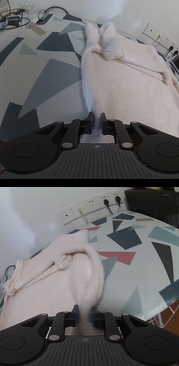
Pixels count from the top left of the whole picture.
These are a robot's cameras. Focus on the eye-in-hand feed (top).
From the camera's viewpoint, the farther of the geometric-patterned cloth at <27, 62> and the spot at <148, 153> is the geometric-patterned cloth at <27, 62>.
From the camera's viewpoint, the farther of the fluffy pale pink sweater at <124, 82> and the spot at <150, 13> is the spot at <150, 13>.
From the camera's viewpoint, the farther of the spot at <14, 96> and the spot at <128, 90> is the spot at <128, 90>.
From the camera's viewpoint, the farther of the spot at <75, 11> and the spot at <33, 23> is the spot at <75, 11>.
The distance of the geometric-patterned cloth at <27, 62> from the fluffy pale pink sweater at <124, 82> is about 23.0 cm.
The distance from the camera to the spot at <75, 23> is 41.7 cm.
